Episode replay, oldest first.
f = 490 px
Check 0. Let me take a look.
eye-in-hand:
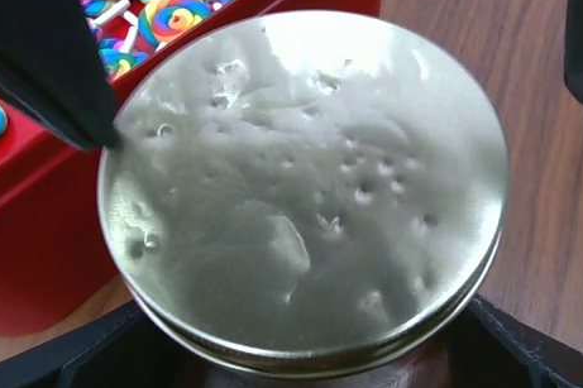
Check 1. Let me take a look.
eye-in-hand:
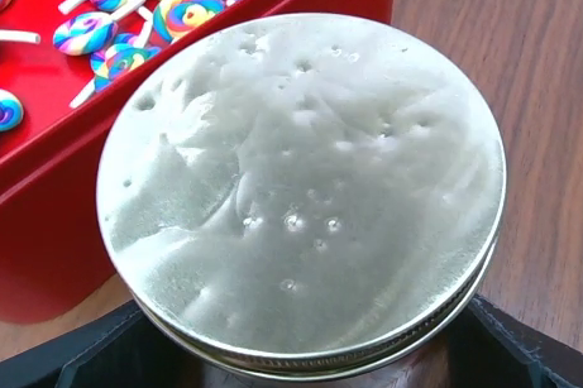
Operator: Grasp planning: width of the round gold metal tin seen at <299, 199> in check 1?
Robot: Around 7.8 cm.
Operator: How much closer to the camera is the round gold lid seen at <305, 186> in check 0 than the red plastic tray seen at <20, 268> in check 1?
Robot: 2.5 cm.
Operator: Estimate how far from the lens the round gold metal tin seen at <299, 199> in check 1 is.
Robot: Around 9.2 cm.
